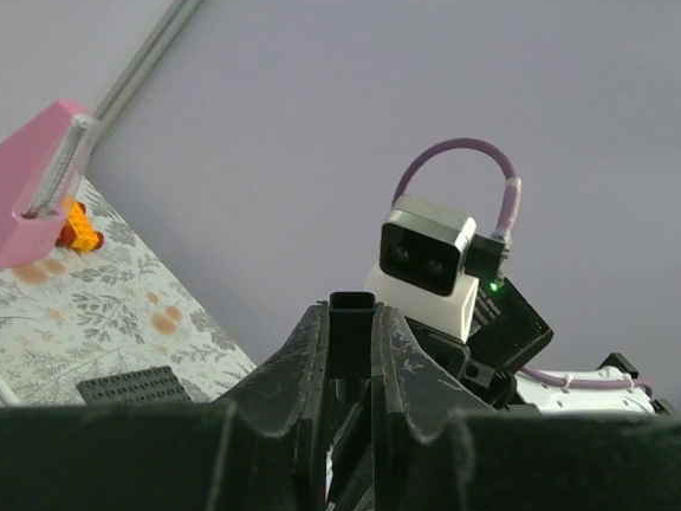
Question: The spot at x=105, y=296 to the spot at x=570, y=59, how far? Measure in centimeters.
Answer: 72.8 centimeters

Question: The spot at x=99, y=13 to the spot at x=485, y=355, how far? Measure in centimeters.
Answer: 75.5 centimeters

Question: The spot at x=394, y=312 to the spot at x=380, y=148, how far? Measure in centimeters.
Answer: 69.3 centimeters

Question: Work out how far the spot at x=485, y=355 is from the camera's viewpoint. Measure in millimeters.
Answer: 312 millimeters

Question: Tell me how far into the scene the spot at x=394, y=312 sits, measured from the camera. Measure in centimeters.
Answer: 13.3 centimeters

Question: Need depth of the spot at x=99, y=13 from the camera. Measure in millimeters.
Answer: 758 millimeters

